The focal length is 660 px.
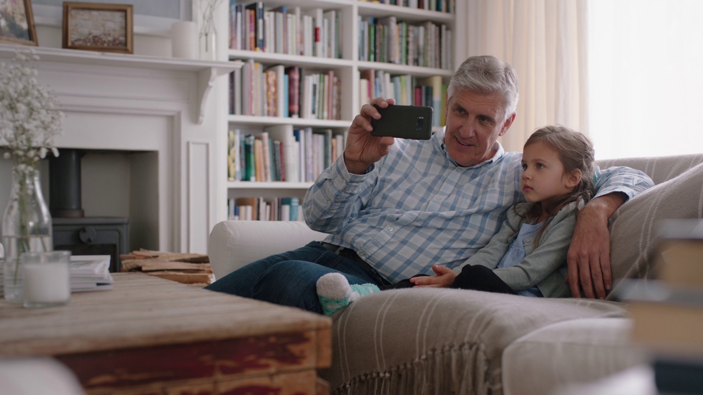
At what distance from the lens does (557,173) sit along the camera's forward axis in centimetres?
154

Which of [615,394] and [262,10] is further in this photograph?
[262,10]

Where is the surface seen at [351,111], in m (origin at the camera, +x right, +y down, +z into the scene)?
(0.00, -0.44, 3.41)

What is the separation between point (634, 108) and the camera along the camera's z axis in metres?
2.68

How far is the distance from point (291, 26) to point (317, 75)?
0.92 feet

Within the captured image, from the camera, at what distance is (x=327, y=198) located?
1.68 meters

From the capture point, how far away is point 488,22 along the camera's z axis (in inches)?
134

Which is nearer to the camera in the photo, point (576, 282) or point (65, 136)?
point (576, 282)

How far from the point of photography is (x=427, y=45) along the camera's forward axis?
3.68m

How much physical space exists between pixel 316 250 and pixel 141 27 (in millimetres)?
1720

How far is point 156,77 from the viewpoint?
116 inches

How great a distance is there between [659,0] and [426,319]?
203 centimetres

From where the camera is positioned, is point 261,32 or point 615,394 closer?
point 615,394

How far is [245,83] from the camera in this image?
10.6ft

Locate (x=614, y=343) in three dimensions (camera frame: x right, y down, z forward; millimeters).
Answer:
(355, 197, 896)

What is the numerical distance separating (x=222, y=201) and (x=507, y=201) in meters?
1.75

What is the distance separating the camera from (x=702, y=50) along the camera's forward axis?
237 centimetres

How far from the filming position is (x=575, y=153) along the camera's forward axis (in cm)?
155

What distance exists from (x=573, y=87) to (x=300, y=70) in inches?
53.5

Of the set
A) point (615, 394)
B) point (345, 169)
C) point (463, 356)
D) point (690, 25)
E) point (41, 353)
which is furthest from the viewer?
point (690, 25)

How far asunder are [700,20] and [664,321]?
2.32 m

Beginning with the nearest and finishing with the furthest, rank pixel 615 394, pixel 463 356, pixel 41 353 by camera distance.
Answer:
pixel 615 394 → pixel 41 353 → pixel 463 356

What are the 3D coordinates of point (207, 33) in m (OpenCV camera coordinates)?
(-0.65, -0.74, 3.00)
